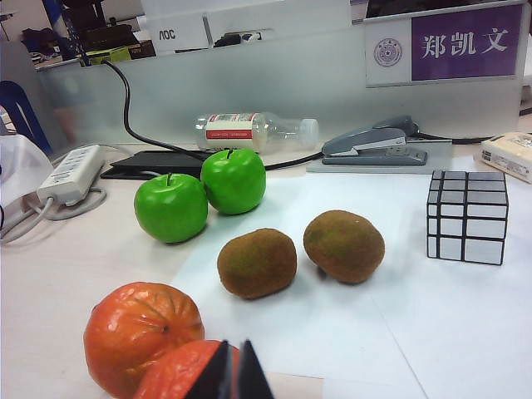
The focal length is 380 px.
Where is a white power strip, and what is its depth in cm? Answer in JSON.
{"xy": [71, 179], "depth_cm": 56.2}
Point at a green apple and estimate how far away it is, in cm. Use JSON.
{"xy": [170, 201], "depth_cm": 40.1}
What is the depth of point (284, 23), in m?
0.684
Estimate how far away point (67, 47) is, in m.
0.907
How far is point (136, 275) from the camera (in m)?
0.397
